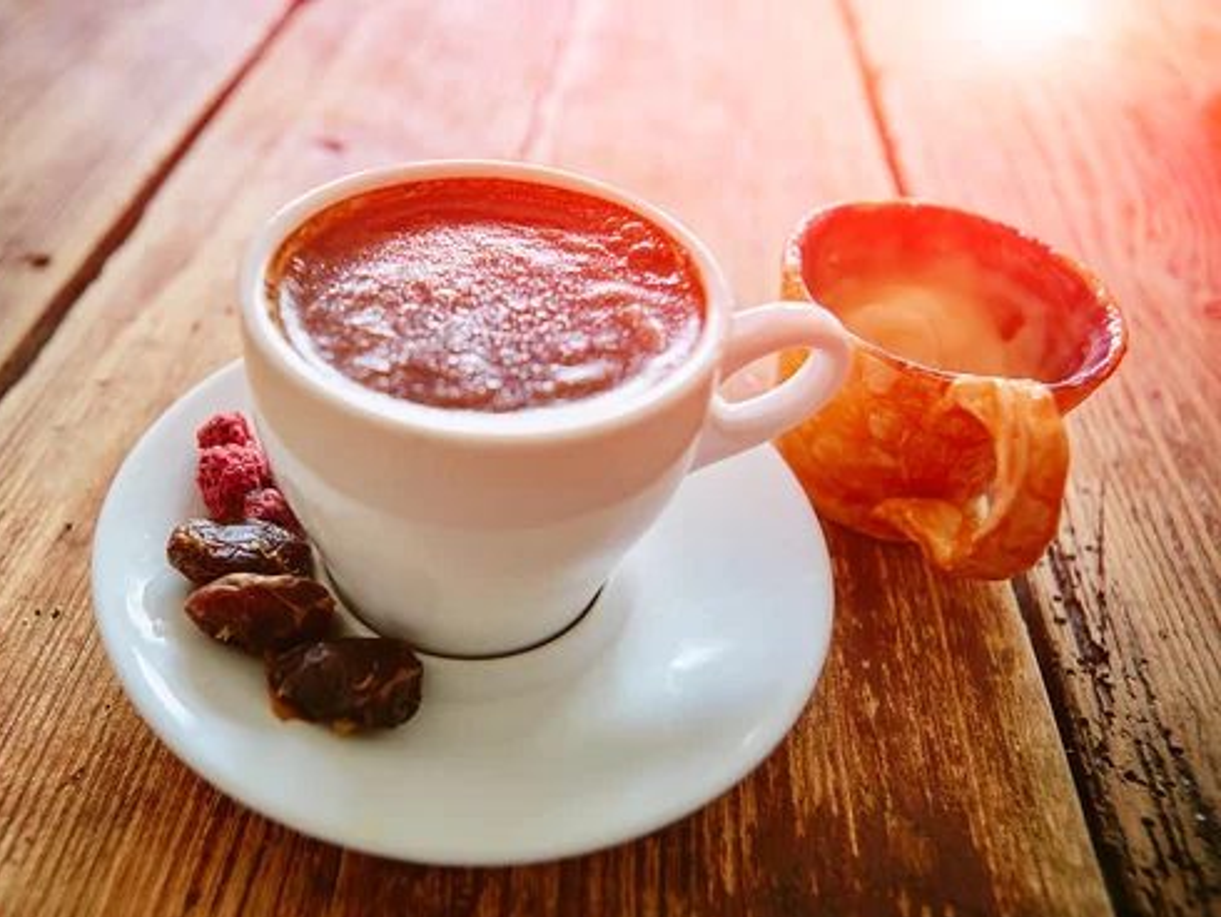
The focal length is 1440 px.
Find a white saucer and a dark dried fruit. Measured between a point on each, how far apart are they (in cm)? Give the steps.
White saucer: pixel (507, 718), depth ≈ 28.8 cm
Dark dried fruit: pixel (347, 684), depth ≈ 27.5 cm
Offset in the image plane ≈ 3.2 cm
Depth offset = 28.8 − 27.5 = 1.3 cm
Distance = √(offset in the image plane² + depth offset²) = √(3.2² + 1.3²) = 3.5 cm
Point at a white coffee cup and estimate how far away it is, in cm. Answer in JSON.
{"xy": [504, 474], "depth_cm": 25.7}
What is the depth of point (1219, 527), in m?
0.36
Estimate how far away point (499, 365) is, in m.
0.28
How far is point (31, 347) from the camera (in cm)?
40.0
